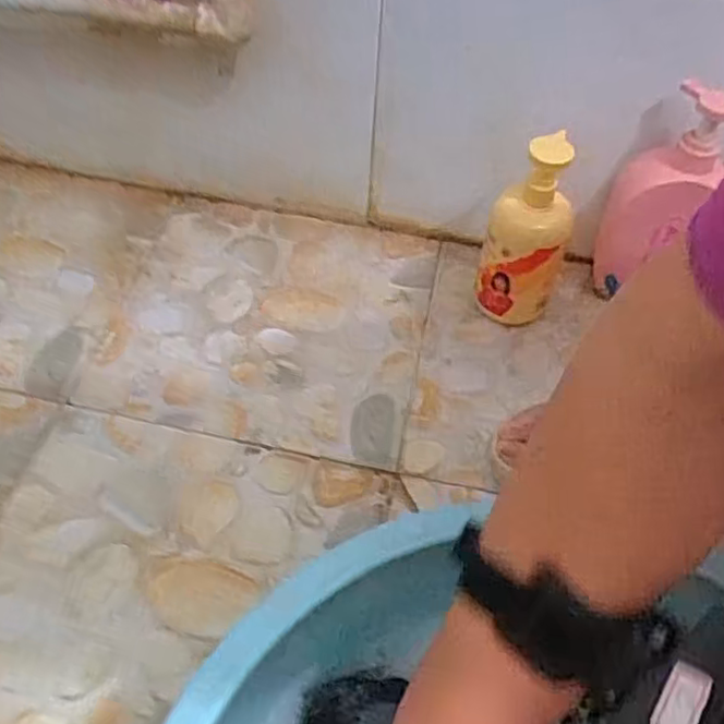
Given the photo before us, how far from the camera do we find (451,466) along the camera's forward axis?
628mm

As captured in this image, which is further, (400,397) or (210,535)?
(400,397)

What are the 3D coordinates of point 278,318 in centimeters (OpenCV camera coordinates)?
(-8.5, -4.4, 73.3)

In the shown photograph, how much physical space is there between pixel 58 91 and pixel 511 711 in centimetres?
76.2

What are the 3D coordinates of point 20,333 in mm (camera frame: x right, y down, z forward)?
(-330, -28, 695)

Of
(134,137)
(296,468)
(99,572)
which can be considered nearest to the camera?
(99,572)

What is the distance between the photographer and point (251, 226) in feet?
2.675

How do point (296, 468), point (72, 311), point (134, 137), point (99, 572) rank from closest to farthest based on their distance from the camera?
point (99, 572) < point (296, 468) < point (72, 311) < point (134, 137)

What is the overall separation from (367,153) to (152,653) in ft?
1.846

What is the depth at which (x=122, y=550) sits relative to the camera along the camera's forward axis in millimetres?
560

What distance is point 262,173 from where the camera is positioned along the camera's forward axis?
81.6 cm

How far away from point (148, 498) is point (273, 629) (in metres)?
0.266

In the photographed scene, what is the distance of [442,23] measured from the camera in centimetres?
67.9

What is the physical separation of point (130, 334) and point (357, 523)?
0.298 meters

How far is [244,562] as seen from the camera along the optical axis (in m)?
0.561

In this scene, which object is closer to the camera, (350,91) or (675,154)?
(675,154)

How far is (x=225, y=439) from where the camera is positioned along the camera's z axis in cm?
63.5

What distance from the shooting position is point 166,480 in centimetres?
60.3

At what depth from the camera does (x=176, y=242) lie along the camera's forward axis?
2.641 ft

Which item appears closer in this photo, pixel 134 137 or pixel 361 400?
pixel 361 400

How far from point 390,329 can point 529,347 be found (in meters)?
0.141

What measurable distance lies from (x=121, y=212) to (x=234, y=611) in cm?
49.4

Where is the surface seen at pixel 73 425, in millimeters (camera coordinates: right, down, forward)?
(-253, 56, 633)
